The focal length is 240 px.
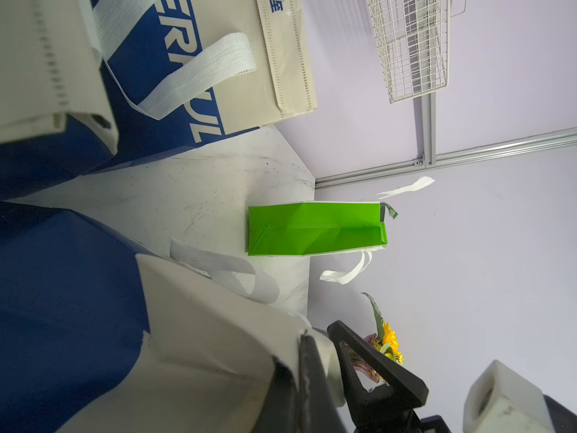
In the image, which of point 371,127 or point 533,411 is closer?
point 533,411

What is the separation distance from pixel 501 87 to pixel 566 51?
104 millimetres

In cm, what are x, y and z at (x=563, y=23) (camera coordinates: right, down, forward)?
(49.4, -32.3, 40.5)

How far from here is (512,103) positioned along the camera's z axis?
0.55 meters

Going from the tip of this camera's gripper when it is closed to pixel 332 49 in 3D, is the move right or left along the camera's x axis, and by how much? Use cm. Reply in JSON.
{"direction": "right", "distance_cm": 8.7}

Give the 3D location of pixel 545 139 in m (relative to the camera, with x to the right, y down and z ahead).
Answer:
(0.697, -0.196, 0.619)

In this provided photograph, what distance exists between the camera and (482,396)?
0.13 meters

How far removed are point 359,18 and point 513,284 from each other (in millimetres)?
676

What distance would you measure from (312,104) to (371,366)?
205 millimetres

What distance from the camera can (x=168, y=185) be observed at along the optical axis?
379mm

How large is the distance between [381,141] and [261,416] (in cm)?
76.4

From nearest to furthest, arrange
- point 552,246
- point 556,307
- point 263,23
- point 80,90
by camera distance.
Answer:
point 80,90 < point 263,23 < point 556,307 < point 552,246

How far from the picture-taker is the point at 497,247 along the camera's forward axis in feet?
2.02

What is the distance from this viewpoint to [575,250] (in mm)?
539

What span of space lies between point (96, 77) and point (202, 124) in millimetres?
154

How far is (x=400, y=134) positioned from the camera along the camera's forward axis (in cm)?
68.8

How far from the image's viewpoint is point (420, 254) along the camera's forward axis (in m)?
0.70

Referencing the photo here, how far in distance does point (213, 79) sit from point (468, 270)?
0.74m

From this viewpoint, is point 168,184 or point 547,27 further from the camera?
point 547,27

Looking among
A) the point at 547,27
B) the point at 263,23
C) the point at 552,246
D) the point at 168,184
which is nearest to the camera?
the point at 263,23

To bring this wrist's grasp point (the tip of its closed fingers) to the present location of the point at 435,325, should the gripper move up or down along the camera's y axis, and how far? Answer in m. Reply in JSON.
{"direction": "down", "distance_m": 0.224}

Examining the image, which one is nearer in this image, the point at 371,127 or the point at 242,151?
the point at 242,151

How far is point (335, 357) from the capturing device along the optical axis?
0.20 m

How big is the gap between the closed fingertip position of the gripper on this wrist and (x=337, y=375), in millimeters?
129

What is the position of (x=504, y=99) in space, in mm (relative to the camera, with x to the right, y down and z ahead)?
(514, -260, 547)

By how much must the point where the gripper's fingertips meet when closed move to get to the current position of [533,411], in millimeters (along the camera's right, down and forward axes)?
(100, 29, 4)

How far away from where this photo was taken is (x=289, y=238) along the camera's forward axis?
47.4cm
